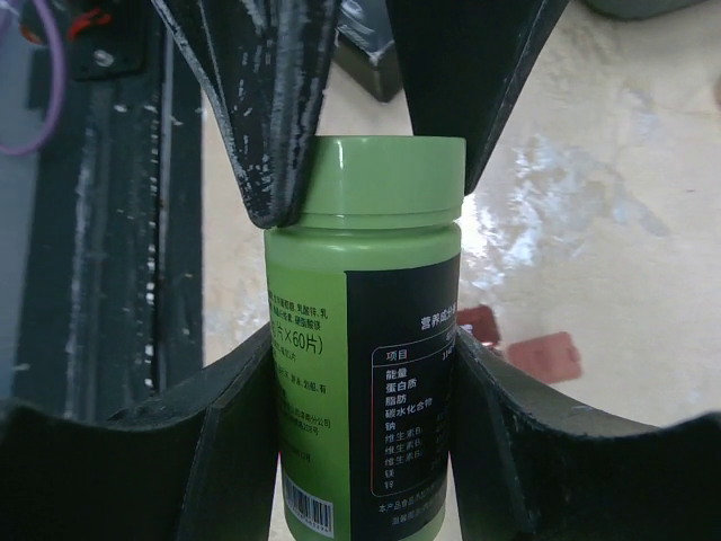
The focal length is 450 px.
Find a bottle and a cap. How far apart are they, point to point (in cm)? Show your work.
Bottle: pixel (364, 273), depth ~ 9.1 cm
Cap: pixel (372, 183), depth ~ 8.6 cm
Offset across the image ~ 1.8 cm
Depth offset = 9.1 - 8.6 = 0.5 cm
Distance = sqrt(offset across the image**2 + depth offset**2) = sqrt(1.8**2 + 0.5**2) = 1.9 cm
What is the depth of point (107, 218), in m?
0.361
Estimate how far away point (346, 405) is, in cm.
10.0
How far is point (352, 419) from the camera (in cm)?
10.1
